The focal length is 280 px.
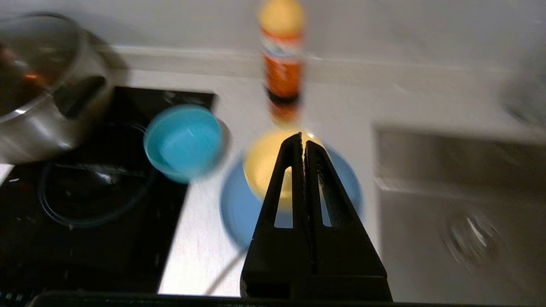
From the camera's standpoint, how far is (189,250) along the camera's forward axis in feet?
1.23

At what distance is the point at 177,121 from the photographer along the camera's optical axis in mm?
454

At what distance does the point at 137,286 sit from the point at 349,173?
325mm

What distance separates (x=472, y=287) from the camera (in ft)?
1.64

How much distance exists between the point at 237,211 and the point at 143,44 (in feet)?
1.29

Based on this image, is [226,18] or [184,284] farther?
[226,18]

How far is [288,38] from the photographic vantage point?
347mm

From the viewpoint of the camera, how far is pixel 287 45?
0.35 meters

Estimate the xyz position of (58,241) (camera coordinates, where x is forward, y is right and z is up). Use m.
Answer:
(0.388, -0.306, -0.120)

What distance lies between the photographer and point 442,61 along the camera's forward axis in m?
0.49

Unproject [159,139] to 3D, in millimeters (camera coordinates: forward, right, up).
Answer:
(449, -187, 29)

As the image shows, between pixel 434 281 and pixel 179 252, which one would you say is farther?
pixel 434 281

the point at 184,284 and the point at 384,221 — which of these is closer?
the point at 184,284

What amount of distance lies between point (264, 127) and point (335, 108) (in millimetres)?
131

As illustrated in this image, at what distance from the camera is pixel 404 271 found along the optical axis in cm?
51.8

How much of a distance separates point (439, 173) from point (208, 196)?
0.44 m

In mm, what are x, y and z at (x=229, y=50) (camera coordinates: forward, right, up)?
(531, -86, 204)

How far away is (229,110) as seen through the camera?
0.51 metres

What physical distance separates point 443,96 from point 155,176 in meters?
0.52

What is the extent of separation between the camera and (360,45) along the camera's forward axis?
0.50m

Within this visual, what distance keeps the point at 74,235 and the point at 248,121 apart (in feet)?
1.03
